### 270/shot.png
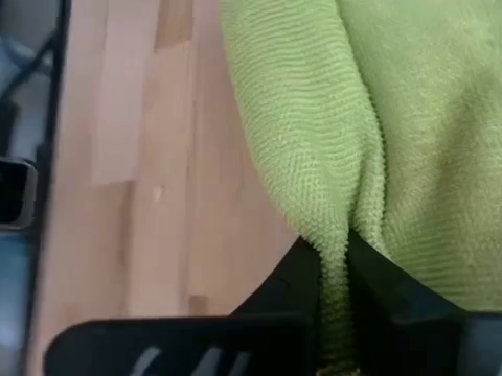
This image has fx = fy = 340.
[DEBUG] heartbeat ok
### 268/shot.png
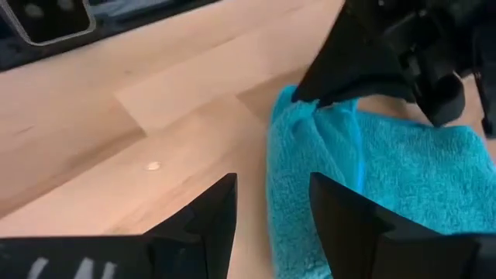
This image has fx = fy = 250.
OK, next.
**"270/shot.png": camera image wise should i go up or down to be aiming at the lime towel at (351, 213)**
up

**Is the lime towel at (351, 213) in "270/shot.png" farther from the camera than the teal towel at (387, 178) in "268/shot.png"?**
no

